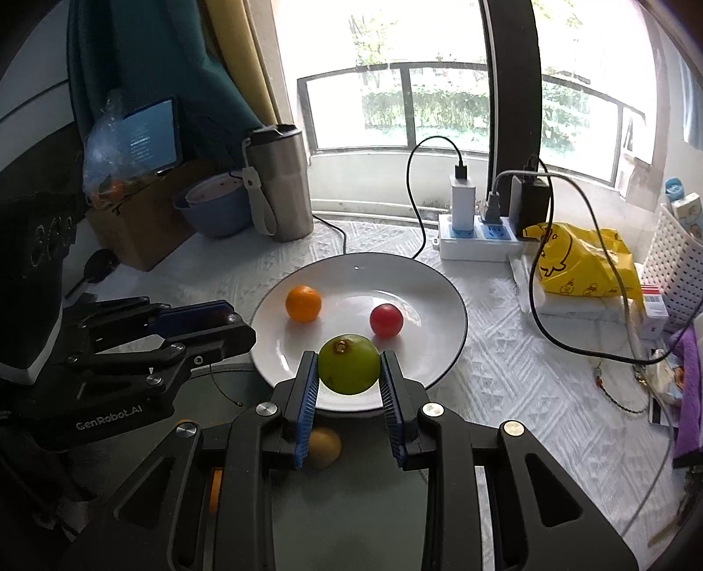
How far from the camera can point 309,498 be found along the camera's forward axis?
131 mm

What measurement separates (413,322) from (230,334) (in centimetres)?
15.2

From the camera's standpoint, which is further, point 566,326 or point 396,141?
point 396,141

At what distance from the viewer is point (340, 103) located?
159.0cm

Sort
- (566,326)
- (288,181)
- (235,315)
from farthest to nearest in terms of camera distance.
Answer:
(288,181) > (566,326) > (235,315)

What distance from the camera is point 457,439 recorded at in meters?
0.063

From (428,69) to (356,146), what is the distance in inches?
31.07

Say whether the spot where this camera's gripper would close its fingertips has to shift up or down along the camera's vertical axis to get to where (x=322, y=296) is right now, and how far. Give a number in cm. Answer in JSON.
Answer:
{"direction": "up", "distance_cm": 2.8}

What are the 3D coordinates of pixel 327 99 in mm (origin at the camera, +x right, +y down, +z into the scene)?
(-143, -1346, 1591)

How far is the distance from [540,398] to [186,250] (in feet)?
1.721

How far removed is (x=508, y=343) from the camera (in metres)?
0.198

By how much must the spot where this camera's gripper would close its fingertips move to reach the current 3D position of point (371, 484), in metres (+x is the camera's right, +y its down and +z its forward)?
(0.014, 0.086, 0.006)

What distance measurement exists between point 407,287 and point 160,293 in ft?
1.116

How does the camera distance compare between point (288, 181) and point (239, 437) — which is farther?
point (288, 181)

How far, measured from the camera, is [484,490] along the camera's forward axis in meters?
0.117

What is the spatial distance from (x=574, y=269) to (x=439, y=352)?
0.474 ft

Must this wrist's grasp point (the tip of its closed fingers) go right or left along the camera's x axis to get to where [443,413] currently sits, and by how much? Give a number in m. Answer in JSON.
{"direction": "right", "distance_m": 0.029}

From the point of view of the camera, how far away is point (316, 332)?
0.777 feet

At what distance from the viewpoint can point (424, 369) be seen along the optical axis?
0.185m

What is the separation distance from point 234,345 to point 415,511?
0.147m

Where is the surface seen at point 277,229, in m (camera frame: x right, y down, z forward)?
(-0.100, -0.083, 0.371)

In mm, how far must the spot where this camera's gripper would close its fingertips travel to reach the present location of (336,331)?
106

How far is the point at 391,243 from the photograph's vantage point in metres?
0.346

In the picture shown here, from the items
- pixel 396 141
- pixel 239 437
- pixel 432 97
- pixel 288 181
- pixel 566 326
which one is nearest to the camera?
pixel 239 437

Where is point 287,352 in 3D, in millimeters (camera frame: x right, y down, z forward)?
(-51, 55, 220)

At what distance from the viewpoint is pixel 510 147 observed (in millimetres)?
284
